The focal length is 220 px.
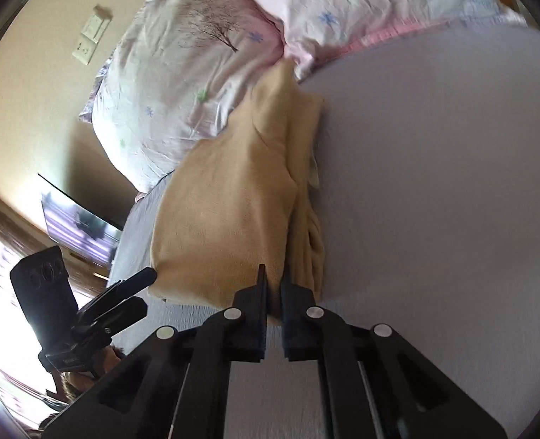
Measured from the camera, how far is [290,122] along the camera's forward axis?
171 millimetres

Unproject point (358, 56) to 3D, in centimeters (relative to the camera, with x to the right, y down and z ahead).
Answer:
(12.7, -23.4, 22.5)

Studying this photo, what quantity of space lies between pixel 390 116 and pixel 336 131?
53 mm

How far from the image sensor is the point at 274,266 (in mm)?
109

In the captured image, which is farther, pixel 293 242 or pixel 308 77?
pixel 308 77

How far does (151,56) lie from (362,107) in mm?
349

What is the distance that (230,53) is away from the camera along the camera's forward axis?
260 mm

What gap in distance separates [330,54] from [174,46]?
24.8 cm

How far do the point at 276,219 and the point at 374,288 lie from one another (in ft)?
0.224

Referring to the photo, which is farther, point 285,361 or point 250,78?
point 250,78

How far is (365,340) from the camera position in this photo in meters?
0.063

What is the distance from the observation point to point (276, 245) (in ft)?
0.377

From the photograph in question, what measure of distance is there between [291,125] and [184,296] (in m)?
0.167

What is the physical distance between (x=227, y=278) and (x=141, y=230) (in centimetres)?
40.8

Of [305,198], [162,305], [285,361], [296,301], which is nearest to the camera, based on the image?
[296,301]

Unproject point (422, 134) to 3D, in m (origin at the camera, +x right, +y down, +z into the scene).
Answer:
(0.113, -0.062, 0.121)

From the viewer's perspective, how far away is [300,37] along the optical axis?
0.231 m

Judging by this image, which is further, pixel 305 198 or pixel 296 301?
pixel 305 198

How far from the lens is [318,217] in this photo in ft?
0.502

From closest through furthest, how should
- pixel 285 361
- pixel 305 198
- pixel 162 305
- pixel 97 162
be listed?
pixel 285 361, pixel 305 198, pixel 162 305, pixel 97 162

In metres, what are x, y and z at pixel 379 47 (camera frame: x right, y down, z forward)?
(0.155, -0.245, 0.206)

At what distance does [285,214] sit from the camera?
0.129 metres

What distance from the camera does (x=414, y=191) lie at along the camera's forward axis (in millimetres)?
111
